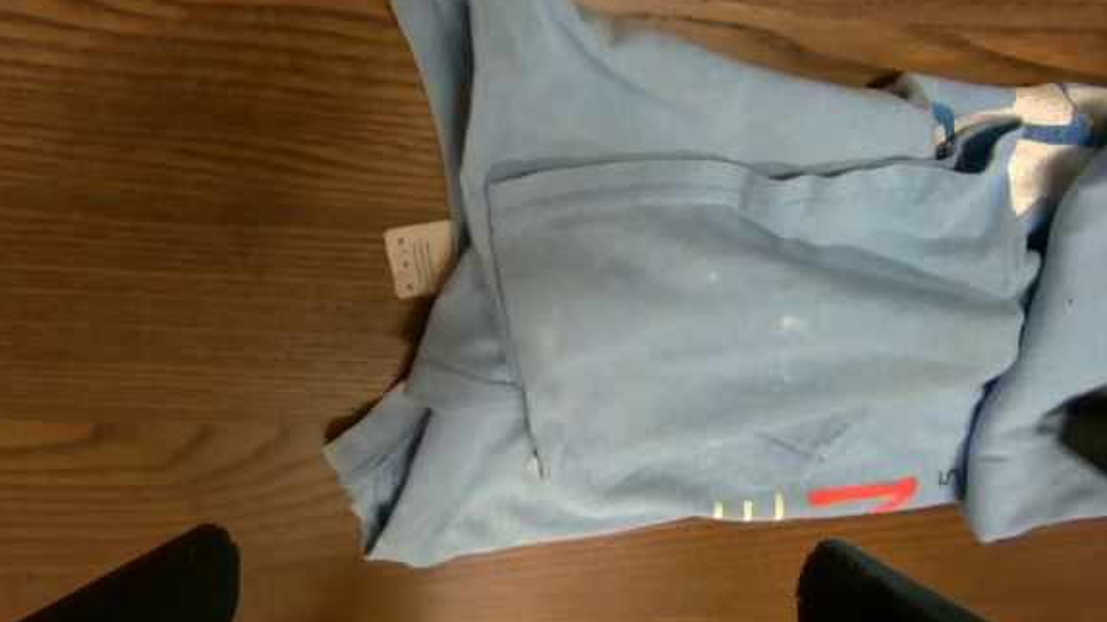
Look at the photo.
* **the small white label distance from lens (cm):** 22
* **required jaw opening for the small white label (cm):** 2
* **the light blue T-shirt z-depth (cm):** 23
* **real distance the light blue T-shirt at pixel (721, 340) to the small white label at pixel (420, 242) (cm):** 11
